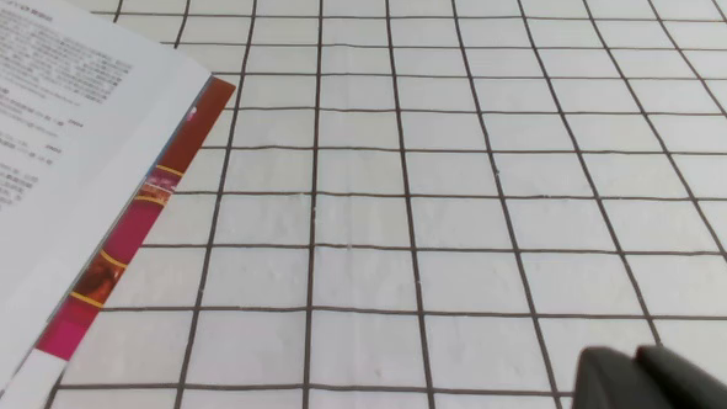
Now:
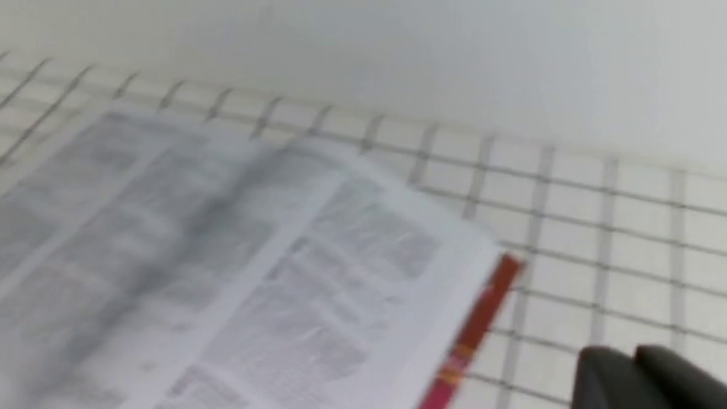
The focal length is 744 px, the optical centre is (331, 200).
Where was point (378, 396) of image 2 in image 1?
[55, 220]
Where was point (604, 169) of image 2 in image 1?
[318, 0]
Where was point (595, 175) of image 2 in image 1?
[307, 4]
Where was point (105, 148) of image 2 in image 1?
out of view
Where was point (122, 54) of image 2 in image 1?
out of view
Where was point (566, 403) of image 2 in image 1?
[293, 196]
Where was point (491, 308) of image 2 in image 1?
[200, 124]
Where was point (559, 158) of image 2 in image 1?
out of view
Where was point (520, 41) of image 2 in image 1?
out of view
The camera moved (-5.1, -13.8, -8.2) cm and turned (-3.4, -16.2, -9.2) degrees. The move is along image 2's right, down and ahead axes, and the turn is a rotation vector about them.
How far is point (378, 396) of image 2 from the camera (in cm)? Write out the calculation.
In image 1: (55, 220)
Lens distortion: small
Corrected for the turn = (55, 220) rotated by (3.4, 16.2, 9.2) degrees = (280, 150)
Parallax in y = 150 − 396 = -246 px
Pixels from centre = 150 − 200 = -50 px
Depth = (focal length × move down − pixels from centre × move ahead) / parallax = (744 × (-13.8) − (-50) × (-8.2)) / (-246) = (-10267.2 − 410) / (-246) = -10677.2 / (-246) = 43.4 cm
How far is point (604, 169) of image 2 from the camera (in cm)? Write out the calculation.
In image 1: (318, 0)
Lens distortion: small
Corrected for the turn = (318, 0) rotated by (3.4, 16.2, 9.2) degrees = (573, -40)
Parallax in y = -40 − 169 = -209 px
Pixels from centre = -40 − 200 = -240 px
Depth = (focal length × move down − pixels from centre × move ahead) / parallax = (744 × (-13.8) − (-240) × (-8.2)) / (-209) = (-10267.2 − 1968) / (-209) = -12235.2 / (-209) = 58.5 cm
